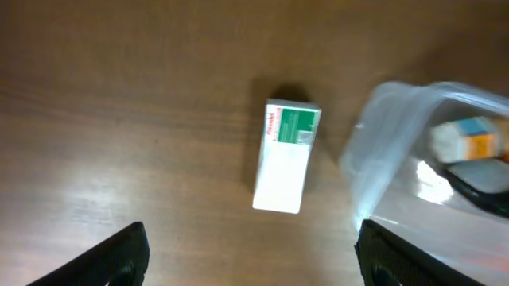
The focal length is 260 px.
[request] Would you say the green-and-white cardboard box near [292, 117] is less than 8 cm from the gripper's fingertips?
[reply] No.
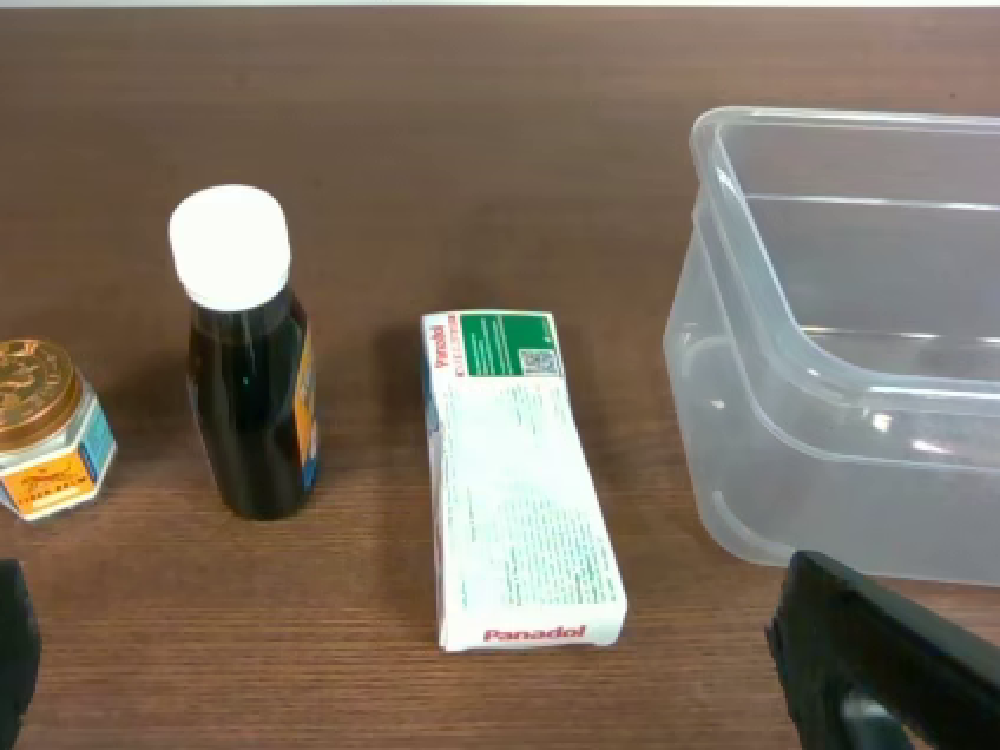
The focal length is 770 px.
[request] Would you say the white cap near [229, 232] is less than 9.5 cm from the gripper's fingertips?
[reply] No.
